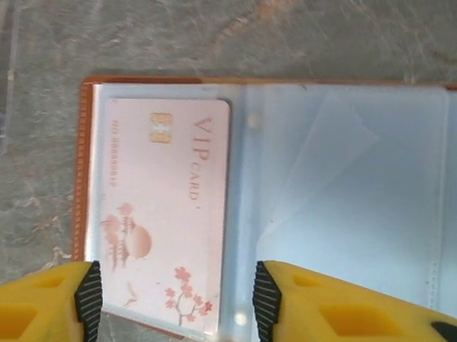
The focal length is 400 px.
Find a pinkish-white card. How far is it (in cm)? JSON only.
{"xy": [162, 205], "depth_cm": 15.4}
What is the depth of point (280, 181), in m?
0.13
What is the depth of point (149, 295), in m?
0.16
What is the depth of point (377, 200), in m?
0.12
